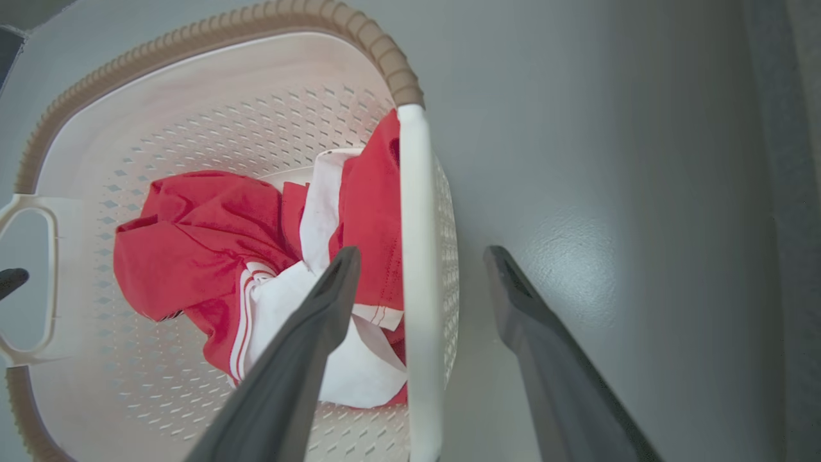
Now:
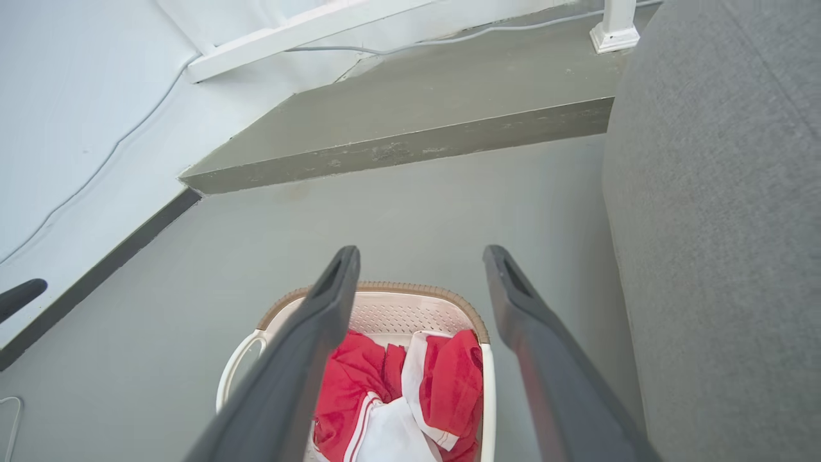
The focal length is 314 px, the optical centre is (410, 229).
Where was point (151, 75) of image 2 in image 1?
out of view
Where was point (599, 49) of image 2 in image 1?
out of view
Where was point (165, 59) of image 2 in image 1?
out of view
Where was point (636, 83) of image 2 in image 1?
out of view
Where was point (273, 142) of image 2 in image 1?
out of view
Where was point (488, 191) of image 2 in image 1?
out of view
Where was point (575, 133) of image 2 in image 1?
out of view
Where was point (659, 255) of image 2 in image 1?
out of view
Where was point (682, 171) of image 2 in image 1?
out of view
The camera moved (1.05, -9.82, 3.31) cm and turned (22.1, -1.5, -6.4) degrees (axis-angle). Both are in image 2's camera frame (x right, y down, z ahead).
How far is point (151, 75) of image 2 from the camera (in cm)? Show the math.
In image 1: out of view, so can't triangulate
Estimated depth ≈ 64.3 cm
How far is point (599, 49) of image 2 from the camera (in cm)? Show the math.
In image 1: out of view, so can't triangulate
Estimated depth ≈ 54.0 cm
